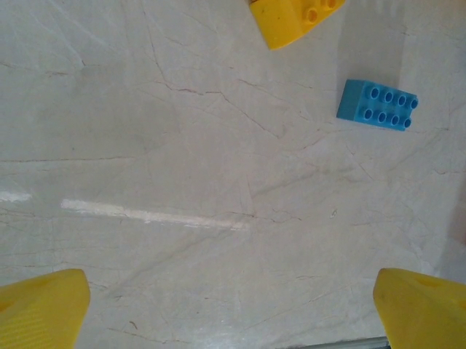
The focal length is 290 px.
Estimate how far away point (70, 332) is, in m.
0.084
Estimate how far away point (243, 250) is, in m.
0.244
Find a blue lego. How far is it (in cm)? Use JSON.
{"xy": [377, 105], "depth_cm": 22.6}
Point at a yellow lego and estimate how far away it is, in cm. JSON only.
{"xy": [295, 18], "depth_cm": 17.5}
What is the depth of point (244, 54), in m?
0.190
